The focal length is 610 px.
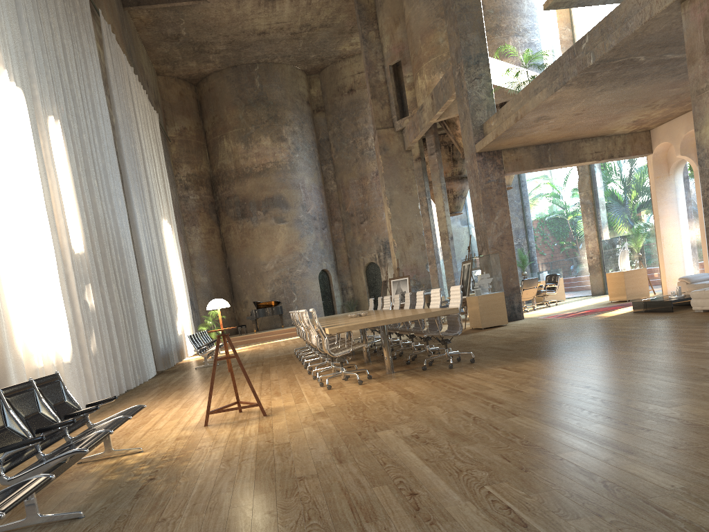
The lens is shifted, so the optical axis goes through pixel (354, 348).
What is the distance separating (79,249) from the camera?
937cm

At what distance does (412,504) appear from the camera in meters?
3.02

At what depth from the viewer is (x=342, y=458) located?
414 cm

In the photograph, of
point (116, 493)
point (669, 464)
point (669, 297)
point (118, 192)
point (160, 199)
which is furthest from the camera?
point (160, 199)

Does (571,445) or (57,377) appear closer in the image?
(571,445)

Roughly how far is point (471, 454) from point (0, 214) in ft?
19.1

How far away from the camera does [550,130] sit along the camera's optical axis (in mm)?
12525

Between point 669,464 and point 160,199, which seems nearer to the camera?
point 669,464

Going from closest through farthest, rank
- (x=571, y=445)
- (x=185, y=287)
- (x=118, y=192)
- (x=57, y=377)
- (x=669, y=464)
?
(x=669, y=464) → (x=571, y=445) → (x=57, y=377) → (x=118, y=192) → (x=185, y=287)

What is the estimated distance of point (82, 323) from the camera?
8.74m

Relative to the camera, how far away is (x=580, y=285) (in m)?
35.0

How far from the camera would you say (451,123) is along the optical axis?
1802 cm

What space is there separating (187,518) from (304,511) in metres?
0.70

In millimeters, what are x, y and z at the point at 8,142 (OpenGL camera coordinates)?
(-4029, 2399, -7089)

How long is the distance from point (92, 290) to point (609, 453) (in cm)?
857

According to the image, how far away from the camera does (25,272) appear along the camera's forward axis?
280 inches

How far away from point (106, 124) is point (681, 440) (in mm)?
12853

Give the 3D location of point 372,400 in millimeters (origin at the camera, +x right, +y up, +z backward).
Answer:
(182, -534, -6284)

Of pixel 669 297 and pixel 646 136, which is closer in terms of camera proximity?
pixel 669 297

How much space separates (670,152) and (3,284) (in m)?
14.0

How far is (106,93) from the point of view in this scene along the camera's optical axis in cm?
1428

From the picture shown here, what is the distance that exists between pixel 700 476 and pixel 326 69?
28098 millimetres

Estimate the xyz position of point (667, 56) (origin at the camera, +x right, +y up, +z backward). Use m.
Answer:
(4.59, 4.28, -8.94)
